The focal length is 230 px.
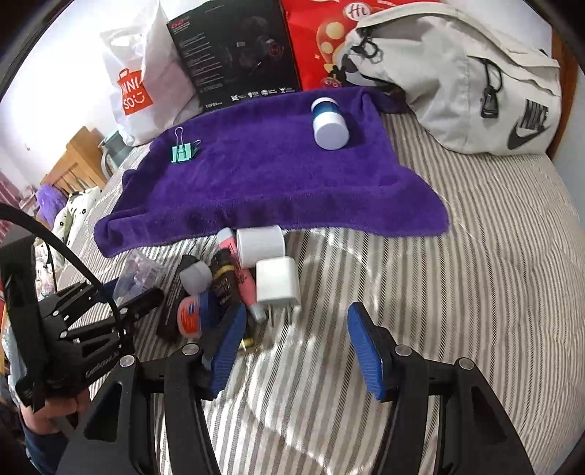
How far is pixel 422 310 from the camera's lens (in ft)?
0.441

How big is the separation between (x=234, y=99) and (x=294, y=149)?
23.7cm

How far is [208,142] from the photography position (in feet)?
0.966

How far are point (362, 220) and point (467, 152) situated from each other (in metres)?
0.179

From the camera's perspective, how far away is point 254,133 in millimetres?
277

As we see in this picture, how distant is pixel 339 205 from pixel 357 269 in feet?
0.159

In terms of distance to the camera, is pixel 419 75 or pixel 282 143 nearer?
pixel 419 75

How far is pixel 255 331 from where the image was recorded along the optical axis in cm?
15.0

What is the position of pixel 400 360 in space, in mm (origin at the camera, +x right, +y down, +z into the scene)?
(35, 38, 64)

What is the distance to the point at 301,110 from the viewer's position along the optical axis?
0.269 metres

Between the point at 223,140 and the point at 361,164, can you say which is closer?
the point at 361,164

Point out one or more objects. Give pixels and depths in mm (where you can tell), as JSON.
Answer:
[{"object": "white charger", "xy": [276, 283], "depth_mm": 143}, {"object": "grey Nike backpack", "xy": [457, 84]}]

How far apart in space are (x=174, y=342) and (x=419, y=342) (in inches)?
7.29

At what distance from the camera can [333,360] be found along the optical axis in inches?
5.19

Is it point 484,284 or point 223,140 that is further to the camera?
point 223,140

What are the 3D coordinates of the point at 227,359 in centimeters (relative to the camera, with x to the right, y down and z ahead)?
(-2.7, 4.2, 7.6)

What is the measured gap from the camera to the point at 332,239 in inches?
6.94

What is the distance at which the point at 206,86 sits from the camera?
1.062ft
